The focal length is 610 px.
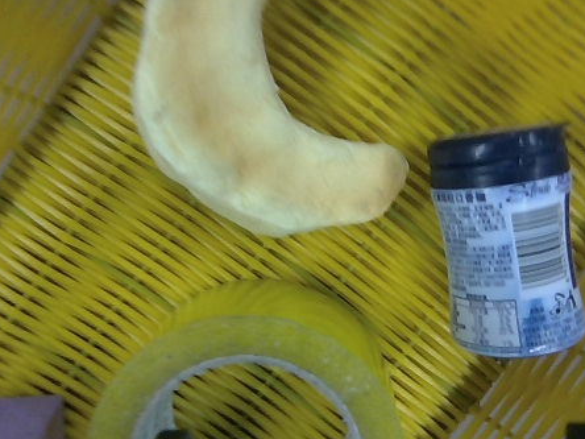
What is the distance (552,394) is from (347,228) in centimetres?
10.3

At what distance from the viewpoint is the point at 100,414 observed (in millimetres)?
209

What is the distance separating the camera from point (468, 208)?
20.3 cm

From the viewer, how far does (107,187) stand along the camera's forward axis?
250mm

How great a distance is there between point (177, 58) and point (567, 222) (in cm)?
14.1

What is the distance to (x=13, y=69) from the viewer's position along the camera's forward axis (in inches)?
8.86

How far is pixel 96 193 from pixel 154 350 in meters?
0.076

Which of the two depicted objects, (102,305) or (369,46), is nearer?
(369,46)

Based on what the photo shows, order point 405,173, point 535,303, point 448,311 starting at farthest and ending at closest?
1. point 448,311
2. point 405,173
3. point 535,303

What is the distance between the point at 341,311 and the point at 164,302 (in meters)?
0.074

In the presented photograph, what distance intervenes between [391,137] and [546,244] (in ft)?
0.241

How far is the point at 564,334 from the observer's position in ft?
0.668

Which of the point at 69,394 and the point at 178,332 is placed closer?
the point at 178,332

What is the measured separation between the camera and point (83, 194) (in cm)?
25.1

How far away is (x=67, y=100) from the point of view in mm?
245

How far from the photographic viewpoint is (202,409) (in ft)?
0.858

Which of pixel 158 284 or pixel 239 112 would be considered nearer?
pixel 239 112

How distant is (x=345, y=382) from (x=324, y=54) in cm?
12.3

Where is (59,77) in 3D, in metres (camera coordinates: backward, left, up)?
(-0.241, 0.089, 0.055)

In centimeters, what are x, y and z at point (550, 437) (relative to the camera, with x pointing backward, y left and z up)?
(-22.4, -9.7, -8.2)

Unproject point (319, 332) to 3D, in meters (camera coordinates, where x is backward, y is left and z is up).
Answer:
(-0.205, -0.009, -0.038)

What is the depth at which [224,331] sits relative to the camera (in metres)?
0.206

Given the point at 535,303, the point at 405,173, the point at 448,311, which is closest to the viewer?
the point at 535,303
